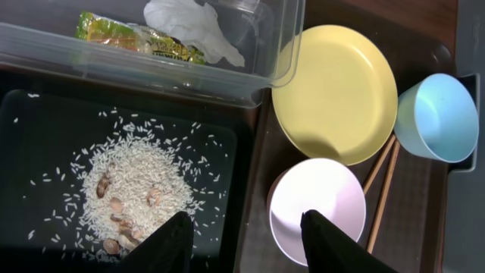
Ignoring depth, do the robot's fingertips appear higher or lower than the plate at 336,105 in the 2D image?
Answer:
Lower.
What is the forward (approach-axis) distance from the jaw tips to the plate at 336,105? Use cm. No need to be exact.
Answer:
~25 cm.
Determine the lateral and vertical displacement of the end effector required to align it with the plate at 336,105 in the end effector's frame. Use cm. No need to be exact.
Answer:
13 cm to the right; 4 cm down.
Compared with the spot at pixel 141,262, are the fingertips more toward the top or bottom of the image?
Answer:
Top.
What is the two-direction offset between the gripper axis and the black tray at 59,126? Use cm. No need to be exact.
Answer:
20 cm to the left; 3 cm down.
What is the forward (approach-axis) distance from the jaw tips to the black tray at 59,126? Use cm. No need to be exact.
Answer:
~17 cm.
